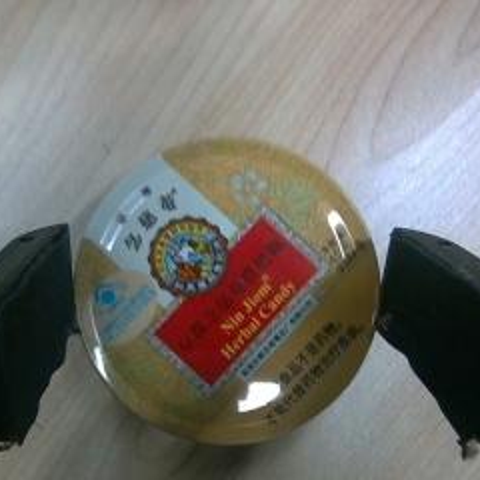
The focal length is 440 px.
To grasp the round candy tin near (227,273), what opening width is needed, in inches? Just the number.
2.3
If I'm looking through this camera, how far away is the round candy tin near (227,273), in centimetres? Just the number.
9.7
